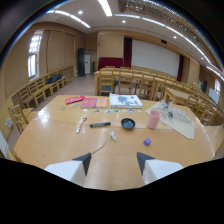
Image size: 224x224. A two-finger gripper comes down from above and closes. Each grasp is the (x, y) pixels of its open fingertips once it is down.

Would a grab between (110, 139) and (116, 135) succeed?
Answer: Yes

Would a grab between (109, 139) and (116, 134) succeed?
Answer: Yes

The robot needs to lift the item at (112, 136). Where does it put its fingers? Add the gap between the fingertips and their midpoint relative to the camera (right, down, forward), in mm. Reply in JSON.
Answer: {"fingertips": [[107, 137], [118, 135]], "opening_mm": 61, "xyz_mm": [5, 134, 478]}

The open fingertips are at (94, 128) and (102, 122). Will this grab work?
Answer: No

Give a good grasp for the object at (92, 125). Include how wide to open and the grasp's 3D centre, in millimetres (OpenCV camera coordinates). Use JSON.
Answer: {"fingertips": [[98, 129], [99, 121]], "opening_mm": 68, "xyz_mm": [-84, 82, 552]}

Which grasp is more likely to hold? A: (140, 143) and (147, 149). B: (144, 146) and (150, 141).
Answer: B

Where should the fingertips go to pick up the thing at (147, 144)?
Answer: [[144, 138], [147, 148]]

